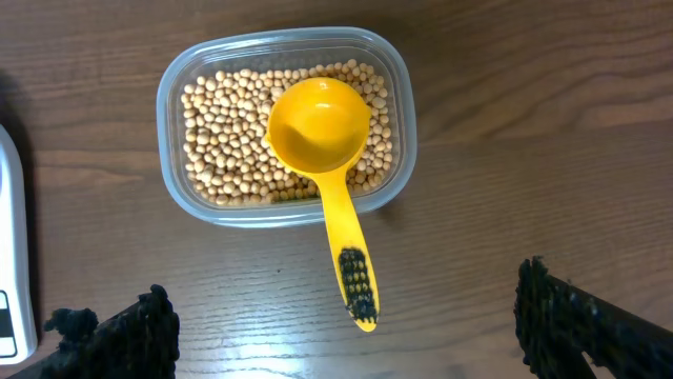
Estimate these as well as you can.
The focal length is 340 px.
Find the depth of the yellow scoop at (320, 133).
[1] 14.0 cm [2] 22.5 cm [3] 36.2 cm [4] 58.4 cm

2

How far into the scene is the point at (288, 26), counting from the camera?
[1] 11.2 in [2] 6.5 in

1

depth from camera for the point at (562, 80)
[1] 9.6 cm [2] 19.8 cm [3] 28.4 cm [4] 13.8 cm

3

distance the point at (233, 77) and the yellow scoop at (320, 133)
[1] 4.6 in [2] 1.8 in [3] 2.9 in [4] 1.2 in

3

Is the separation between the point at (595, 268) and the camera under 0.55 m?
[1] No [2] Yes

2

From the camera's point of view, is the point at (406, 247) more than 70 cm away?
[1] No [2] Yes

1

